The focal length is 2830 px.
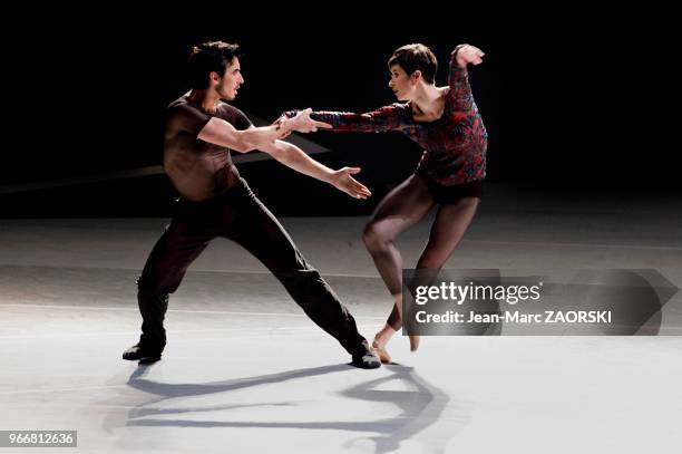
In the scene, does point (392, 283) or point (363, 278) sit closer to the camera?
point (392, 283)

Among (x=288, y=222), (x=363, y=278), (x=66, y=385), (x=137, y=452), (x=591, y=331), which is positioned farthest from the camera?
(x=288, y=222)

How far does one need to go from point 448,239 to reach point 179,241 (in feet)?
5.10

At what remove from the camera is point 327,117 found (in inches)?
604

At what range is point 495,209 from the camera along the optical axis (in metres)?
30.6

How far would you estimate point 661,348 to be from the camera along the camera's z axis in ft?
52.4

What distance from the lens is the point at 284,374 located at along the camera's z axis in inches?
575

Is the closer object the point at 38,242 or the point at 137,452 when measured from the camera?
the point at 137,452

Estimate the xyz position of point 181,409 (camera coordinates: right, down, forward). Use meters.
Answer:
(-0.74, 0.84, 13.02)

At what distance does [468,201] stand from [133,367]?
2027mm

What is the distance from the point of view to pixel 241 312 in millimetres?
18156

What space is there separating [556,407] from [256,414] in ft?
4.65

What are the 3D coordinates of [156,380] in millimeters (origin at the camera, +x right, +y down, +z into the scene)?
(-929, 775, 14250)

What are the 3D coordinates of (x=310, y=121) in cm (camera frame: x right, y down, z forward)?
(-16, -55, 1459)

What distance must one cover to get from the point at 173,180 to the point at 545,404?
2548mm

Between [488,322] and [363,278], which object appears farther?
[363,278]

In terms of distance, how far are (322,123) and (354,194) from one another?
0.84m

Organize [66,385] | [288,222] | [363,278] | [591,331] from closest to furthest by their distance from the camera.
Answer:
1. [66,385]
2. [591,331]
3. [363,278]
4. [288,222]

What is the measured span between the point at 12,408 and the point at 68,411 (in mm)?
253

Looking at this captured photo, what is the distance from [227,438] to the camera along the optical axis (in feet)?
39.2

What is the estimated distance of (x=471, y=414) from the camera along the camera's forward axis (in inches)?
508

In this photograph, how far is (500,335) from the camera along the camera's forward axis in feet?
54.9

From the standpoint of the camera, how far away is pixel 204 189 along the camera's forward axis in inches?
575
